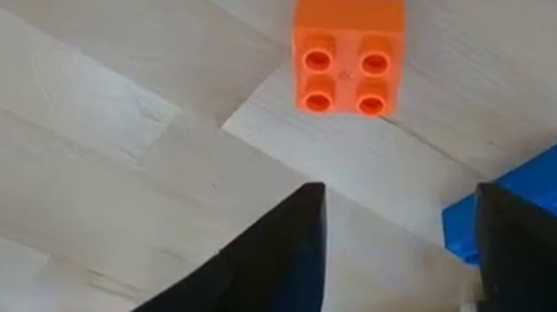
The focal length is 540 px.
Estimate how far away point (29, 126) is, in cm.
21.7
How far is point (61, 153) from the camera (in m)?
0.23
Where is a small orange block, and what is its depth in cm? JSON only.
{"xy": [348, 26], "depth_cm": 15.6}
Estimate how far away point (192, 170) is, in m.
0.23
